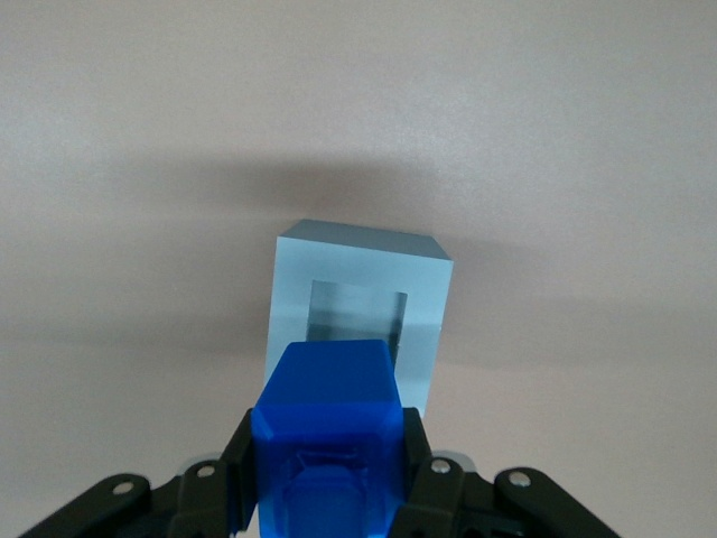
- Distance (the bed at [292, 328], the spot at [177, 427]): no bed in this image
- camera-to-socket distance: 9 in
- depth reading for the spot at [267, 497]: 5 in
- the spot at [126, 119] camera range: 11 in
